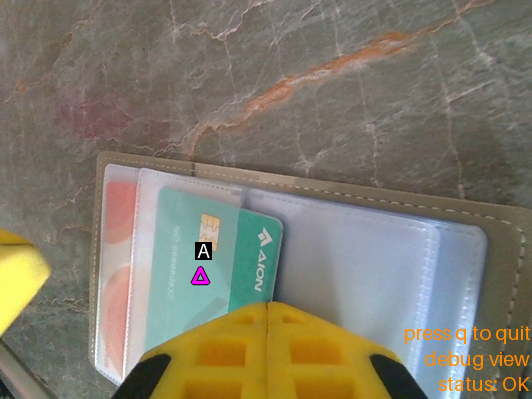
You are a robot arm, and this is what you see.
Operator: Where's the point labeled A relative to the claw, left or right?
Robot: left
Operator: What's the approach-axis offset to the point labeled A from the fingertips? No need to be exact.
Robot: approximately 20 millimeters
